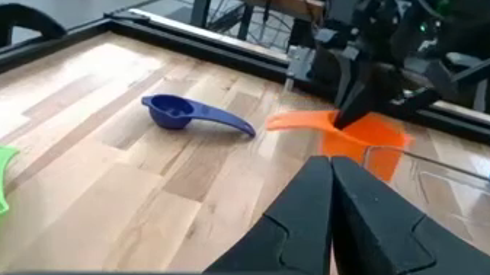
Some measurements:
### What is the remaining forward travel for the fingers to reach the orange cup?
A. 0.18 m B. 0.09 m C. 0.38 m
C

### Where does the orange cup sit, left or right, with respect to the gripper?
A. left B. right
B

